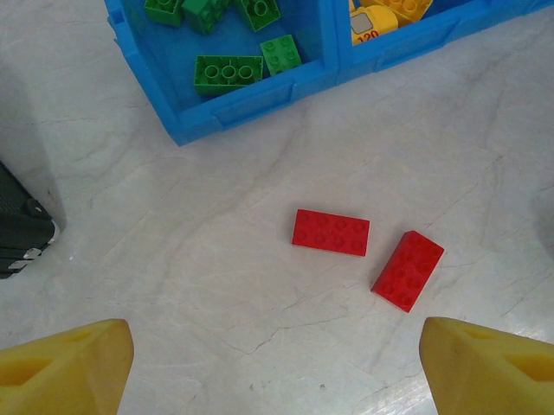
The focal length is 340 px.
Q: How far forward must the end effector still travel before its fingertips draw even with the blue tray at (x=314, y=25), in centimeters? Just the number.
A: 23.2
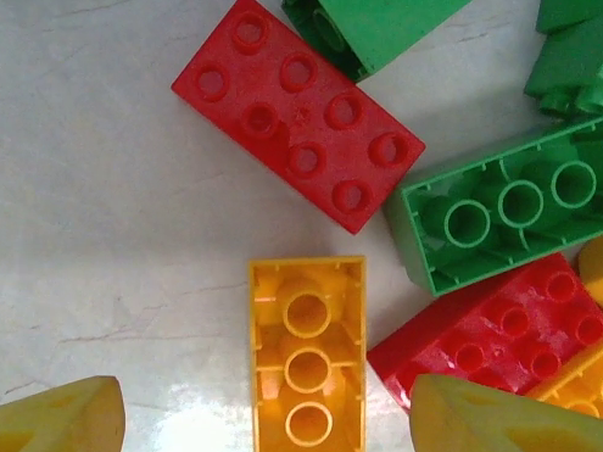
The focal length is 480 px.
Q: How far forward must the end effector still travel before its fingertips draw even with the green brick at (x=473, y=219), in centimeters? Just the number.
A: 5.2
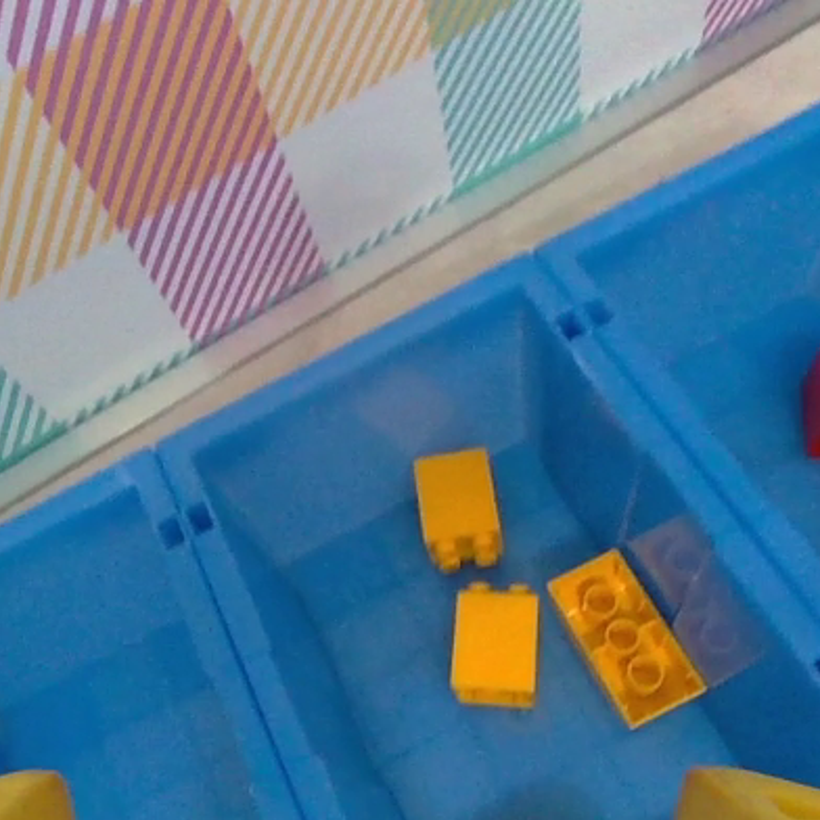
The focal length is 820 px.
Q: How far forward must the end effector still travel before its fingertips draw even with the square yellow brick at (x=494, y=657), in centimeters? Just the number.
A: 19.1
